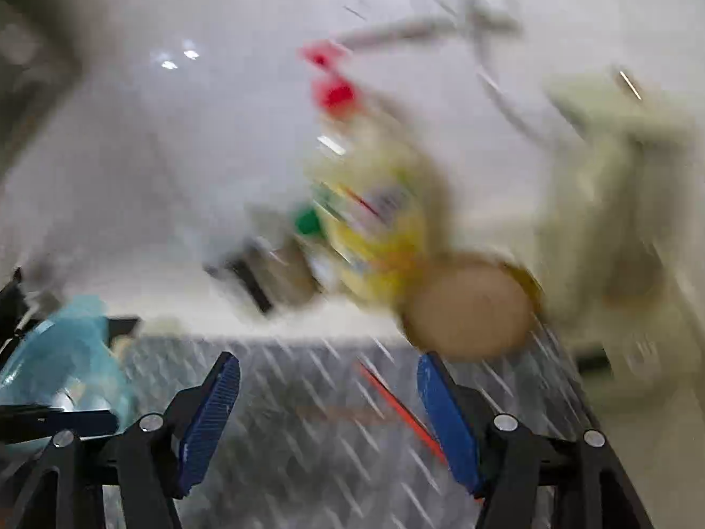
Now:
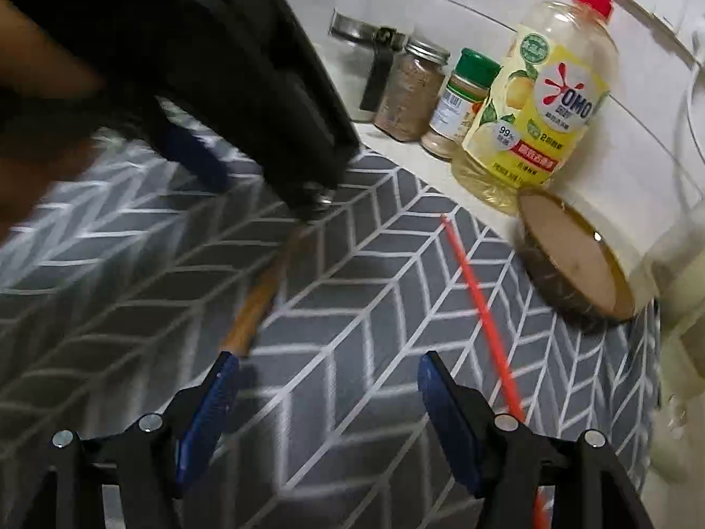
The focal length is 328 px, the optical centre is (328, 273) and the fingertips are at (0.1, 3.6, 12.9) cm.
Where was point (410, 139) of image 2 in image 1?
[311, 294]
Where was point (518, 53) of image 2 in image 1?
[320, 206]
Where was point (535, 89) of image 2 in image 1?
[350, 223]
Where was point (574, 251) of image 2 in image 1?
[478, 289]
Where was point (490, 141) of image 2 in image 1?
[353, 272]
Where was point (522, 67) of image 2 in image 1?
[329, 215]
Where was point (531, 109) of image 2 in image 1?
[358, 237]
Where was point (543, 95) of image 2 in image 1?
[358, 222]
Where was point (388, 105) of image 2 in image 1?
[277, 296]
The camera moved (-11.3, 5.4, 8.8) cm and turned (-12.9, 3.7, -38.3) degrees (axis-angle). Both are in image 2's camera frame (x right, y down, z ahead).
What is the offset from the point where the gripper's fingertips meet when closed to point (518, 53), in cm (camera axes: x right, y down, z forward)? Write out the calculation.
Same point in image 1: (320, 206)
Lens distortion: too large to triangulate
Depth by eye ≈ 18.2 cm
Right of the camera ≈ 15.1 cm
Down from the camera ≈ -17.5 cm
From the fingertips = (right, down, depth) - fingertips = (15.1, -17.5, 18.2) - (0.1, 3.6, 12.9) = (15.0, -21.1, 5.3) cm
Would the fingertips close on that exact spot? no
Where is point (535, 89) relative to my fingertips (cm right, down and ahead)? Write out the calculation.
Same point in image 1: (350, 223)
Lens distortion: too large to triangulate
Depth by eye ≈ 18.5 cm
Right of the camera ≈ 15.9 cm
Down from the camera ≈ -14.2 cm
From the fingertips = (right, down, depth) - fingertips = (15.9, -14.2, 18.5) - (0.1, 3.6, 12.9) = (15.8, -17.8, 5.6) cm
Would the fingertips close on that exact spot? no
